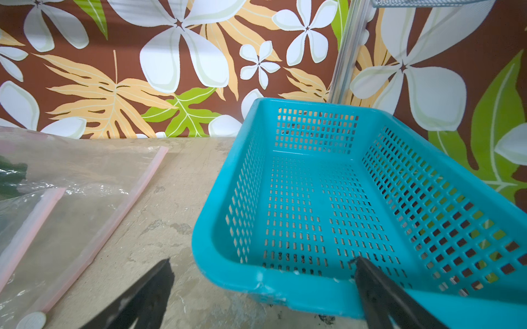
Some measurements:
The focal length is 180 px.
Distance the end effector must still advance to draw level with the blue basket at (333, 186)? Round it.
~21 cm
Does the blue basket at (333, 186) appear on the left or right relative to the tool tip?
right
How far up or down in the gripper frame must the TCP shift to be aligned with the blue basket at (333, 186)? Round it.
down 9 cm
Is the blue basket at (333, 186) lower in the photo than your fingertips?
no
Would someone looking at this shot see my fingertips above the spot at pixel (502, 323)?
yes
